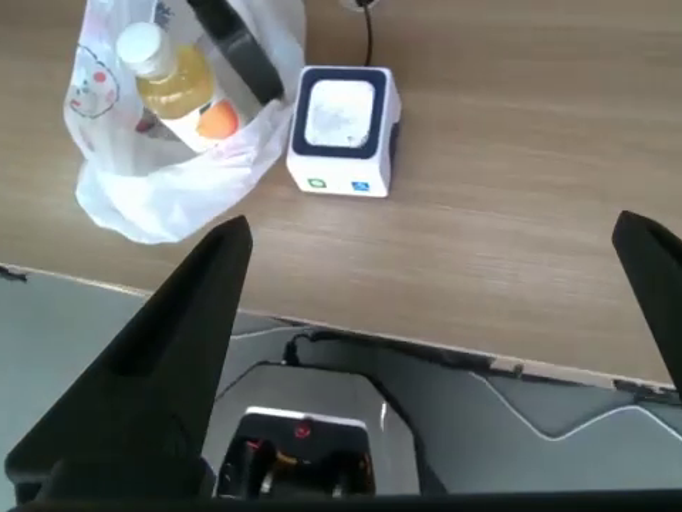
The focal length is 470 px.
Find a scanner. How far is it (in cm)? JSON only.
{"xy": [343, 128], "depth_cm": 43.2}
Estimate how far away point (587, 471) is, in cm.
109.2
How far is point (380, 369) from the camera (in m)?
1.18
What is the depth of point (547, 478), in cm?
109.7
